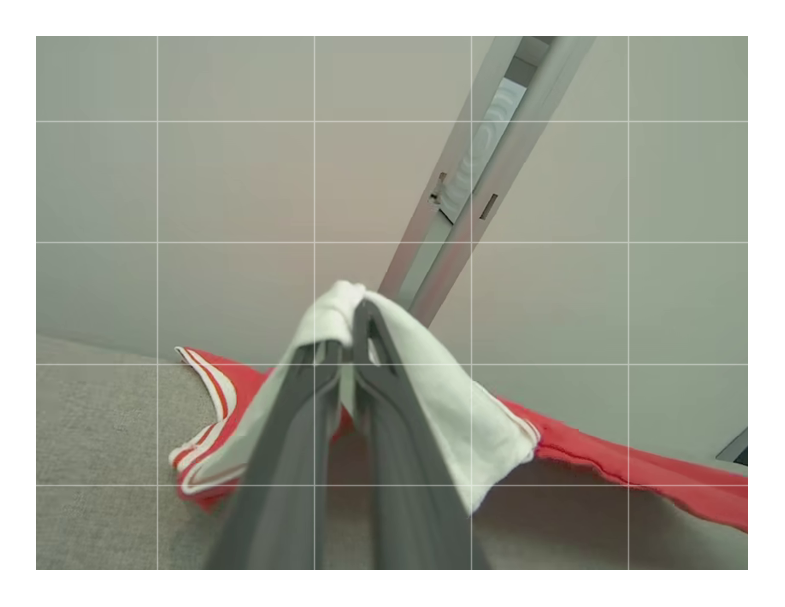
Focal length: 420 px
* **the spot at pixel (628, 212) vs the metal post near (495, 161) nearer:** the metal post near (495, 161)
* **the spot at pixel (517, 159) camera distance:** 522 millimetres
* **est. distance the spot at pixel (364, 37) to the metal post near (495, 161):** 211 millimetres
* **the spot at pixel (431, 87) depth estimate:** 452 millimetres
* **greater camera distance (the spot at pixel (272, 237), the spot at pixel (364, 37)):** the spot at pixel (272, 237)
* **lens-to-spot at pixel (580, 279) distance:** 649 millimetres
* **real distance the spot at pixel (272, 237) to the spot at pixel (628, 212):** 486 millimetres
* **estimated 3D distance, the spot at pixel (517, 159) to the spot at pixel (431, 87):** 143 millimetres
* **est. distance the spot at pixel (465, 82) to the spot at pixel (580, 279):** 343 millimetres
